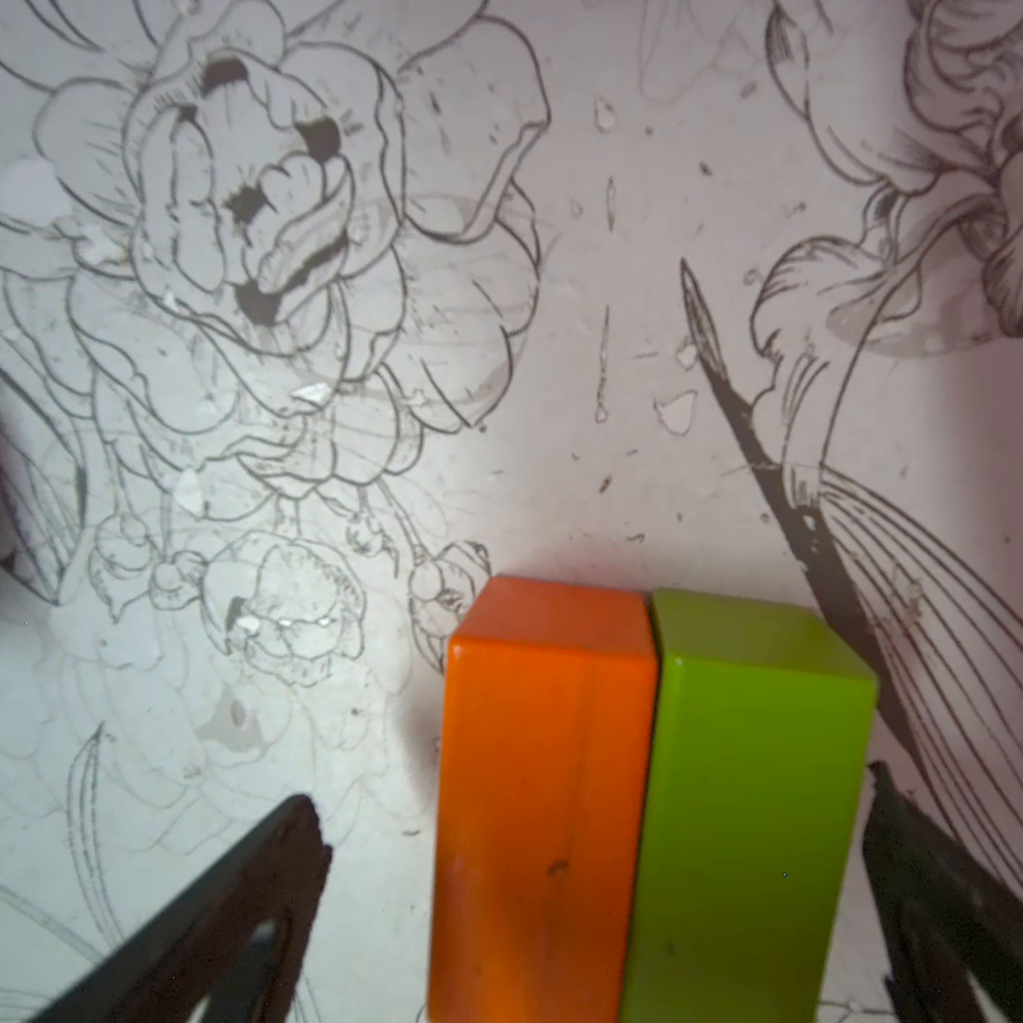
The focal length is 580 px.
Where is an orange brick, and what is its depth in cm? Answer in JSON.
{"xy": [550, 666], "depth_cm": 8.1}
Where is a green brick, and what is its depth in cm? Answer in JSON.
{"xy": [766, 701], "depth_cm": 8.0}
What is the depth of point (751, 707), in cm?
8.0
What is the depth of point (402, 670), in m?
0.112
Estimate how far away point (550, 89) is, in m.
0.096
